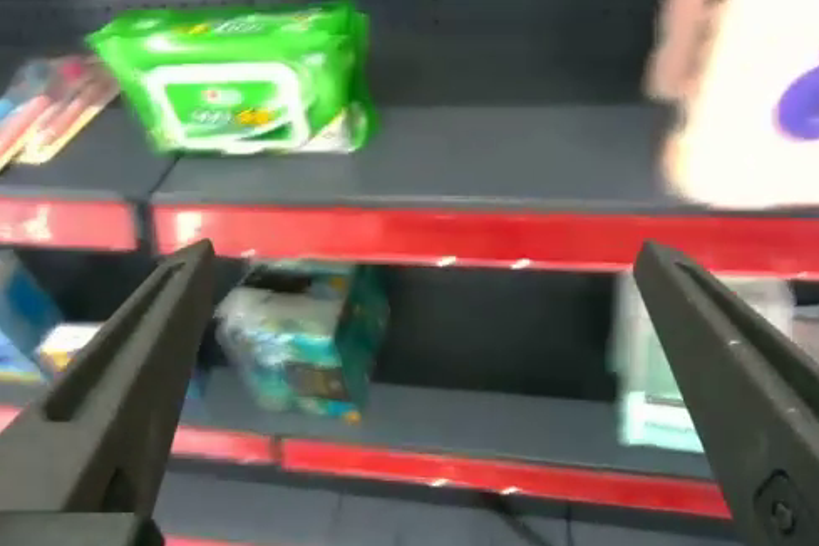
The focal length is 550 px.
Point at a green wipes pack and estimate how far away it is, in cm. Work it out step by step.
Pixel: (230, 74)
Opposite edges: (121, 86), (362, 76)
Apparent span = sqrt((362 - 121)^2 + (86 - 76)^2) = 241 px
Real span: about 18.5 cm
Depth = focal length * real span / apparent span = 550 * 18.5 / 241 = 42.2 cm
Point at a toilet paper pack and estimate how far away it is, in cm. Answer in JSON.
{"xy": [808, 87], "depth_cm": 29.7}
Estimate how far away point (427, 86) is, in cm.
50.4
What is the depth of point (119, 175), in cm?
45.0
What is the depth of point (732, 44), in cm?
28.9
